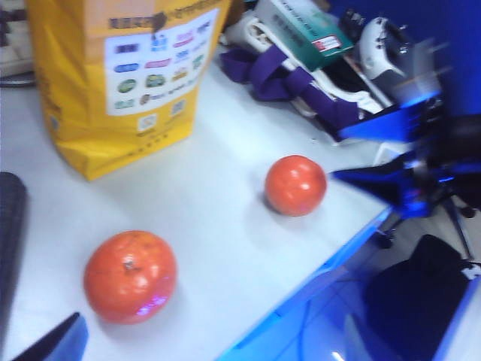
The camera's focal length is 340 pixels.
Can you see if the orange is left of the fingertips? No.
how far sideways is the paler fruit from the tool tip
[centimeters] left 8.4
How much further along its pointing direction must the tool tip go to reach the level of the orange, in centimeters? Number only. 28.1
